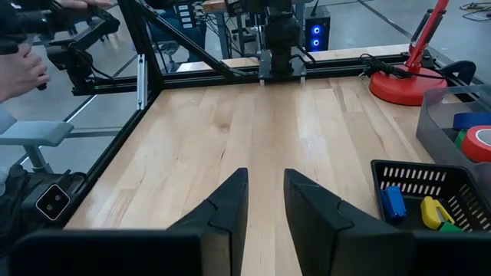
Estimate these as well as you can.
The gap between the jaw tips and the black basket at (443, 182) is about 336 millimeters.
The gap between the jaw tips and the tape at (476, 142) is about 386 millimeters.
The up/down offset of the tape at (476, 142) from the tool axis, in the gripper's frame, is 71 millimeters down.
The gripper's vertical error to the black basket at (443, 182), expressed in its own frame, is 116 millimeters down.
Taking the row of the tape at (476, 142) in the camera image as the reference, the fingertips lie below it.
